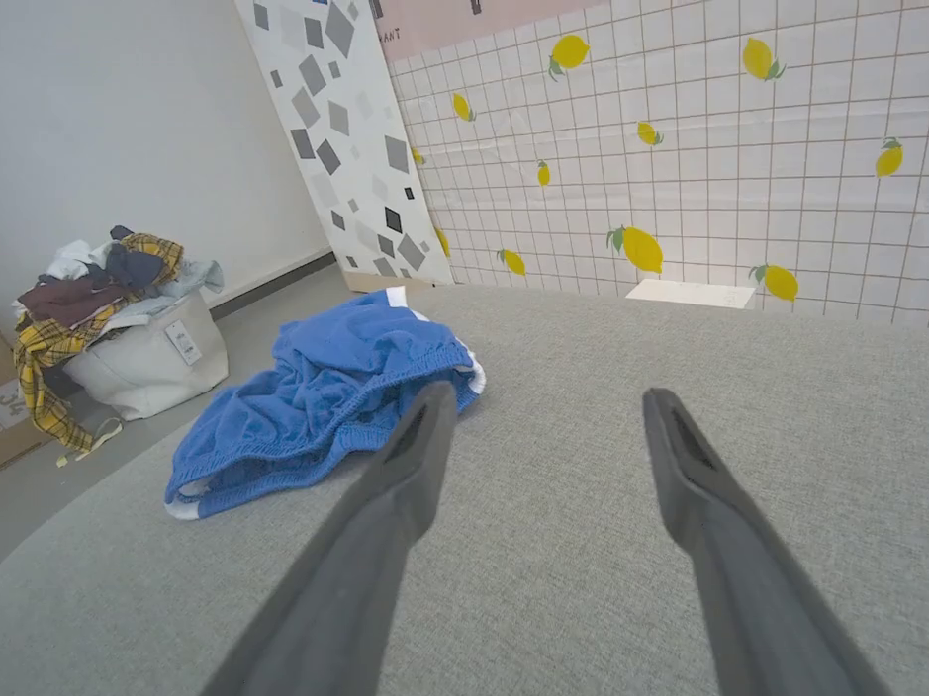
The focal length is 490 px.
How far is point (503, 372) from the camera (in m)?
0.366
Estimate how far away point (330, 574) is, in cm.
6.7
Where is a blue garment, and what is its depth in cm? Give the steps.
Position in the image: (318, 408)
Edges: (173, 467), (449, 329)
Size in pixels = √((449 − 173)² + (467 − 329)²) = 309 px
True size ≈ 18.9 cm
Depth = focal length × true size / size in pixels = 490 × 18.9 / 309 = 30.0 cm
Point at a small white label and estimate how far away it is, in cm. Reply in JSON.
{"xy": [177, 332], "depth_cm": 123.1}
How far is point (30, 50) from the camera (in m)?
1.268
